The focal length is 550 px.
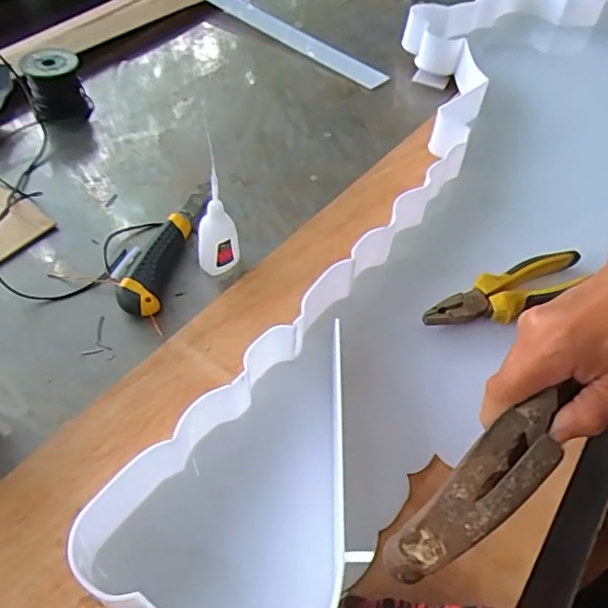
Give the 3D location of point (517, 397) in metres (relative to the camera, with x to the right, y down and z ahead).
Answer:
(0.128, 0.056, 0.328)

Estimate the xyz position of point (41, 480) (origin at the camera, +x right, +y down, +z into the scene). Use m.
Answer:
(-0.192, 0.129, 0.399)

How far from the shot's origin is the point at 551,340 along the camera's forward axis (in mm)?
321

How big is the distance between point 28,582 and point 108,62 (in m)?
0.725

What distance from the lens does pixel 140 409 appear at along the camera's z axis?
1.441 feet

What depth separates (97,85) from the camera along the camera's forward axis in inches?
30.11

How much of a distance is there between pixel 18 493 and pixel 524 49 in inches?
41.19

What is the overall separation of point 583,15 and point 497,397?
0.932 meters

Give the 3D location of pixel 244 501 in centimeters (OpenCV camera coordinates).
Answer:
(-4.4, 14.6, 40.4)

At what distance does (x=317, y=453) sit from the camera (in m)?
0.433

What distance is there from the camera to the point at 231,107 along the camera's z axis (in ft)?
2.510

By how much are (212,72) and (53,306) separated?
1.534 ft

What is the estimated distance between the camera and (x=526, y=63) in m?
1.021

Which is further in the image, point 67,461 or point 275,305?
point 275,305

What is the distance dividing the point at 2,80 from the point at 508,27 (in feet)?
2.711

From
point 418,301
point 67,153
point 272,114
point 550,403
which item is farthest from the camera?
point 272,114

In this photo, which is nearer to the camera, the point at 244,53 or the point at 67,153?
the point at 67,153

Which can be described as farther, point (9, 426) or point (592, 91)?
point (592, 91)

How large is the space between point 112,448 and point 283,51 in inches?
27.36

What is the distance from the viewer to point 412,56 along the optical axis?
879mm

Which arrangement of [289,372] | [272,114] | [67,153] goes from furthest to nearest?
1. [272,114]
2. [67,153]
3. [289,372]

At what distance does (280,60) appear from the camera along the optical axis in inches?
33.70

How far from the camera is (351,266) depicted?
1.627 ft
